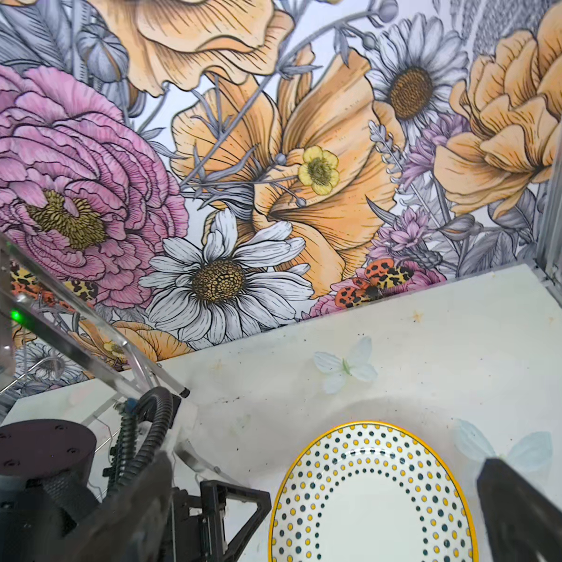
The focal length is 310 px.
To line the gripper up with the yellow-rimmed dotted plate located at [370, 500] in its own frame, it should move 51 mm to the right and 291 mm down.
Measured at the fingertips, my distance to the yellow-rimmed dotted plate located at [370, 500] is 343 mm.
